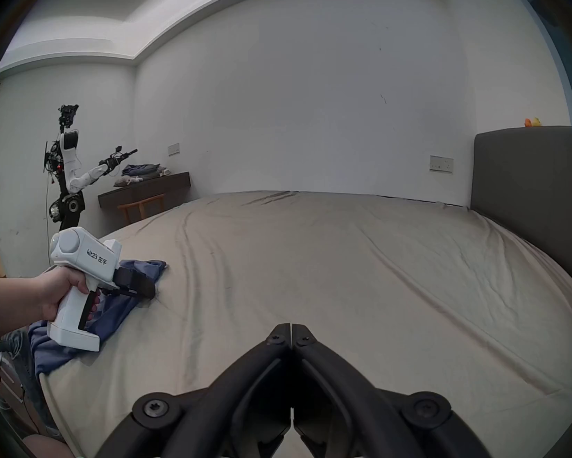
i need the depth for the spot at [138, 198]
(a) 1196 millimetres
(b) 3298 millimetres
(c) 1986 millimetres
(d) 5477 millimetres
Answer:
(a)
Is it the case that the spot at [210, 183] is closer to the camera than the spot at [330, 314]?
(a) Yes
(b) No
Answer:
(b)
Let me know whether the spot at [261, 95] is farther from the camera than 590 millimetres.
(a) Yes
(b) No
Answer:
(a)
